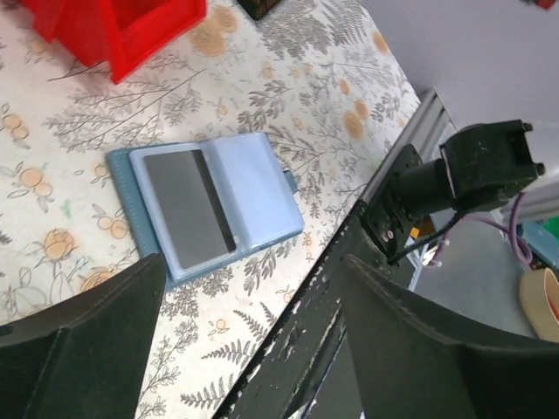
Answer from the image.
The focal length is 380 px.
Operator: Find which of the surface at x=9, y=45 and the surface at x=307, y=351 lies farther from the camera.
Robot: the surface at x=307, y=351
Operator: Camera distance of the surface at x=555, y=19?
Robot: about 22.5 in
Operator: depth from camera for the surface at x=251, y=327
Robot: about 11.6 in
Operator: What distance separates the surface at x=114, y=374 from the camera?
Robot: about 3.7 in
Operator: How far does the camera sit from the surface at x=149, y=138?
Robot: about 11.1 in
